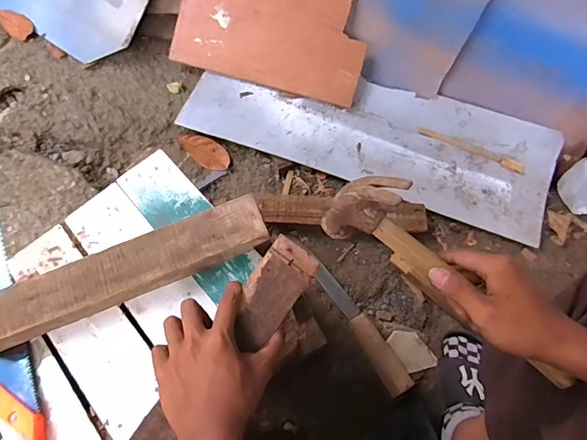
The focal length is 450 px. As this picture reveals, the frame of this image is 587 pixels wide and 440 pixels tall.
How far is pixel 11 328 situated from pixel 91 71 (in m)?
0.898

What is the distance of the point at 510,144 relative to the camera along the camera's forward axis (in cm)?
108.1

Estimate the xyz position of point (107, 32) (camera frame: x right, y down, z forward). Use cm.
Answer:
(-48.9, -49.5, 117.8)

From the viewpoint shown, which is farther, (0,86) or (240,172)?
(0,86)

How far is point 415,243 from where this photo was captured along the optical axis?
17.76 inches

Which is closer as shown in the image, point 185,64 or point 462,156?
point 462,156

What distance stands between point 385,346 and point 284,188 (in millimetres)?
413

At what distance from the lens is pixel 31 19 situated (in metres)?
1.265

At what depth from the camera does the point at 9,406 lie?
1.681 ft

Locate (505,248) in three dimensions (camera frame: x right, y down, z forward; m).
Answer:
(0.477, 0.063, 1.013)

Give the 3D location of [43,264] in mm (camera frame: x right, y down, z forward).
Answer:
(-326, 57, 593)

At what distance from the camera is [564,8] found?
98.2 centimetres

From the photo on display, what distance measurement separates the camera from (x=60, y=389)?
1.725 ft

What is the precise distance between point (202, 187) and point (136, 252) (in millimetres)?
556

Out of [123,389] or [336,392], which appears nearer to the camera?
[123,389]

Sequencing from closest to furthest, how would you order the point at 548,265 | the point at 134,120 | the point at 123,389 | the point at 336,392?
the point at 123,389 → the point at 336,392 → the point at 548,265 → the point at 134,120

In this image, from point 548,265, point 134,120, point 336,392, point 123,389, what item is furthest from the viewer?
point 134,120

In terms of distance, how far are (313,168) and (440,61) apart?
0.396 meters

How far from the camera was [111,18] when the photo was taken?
1.164 metres

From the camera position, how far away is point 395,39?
3.565 feet

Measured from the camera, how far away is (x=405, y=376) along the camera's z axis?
0.832m

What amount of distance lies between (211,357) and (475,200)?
0.797 m

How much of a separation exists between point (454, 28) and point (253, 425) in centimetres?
95.9
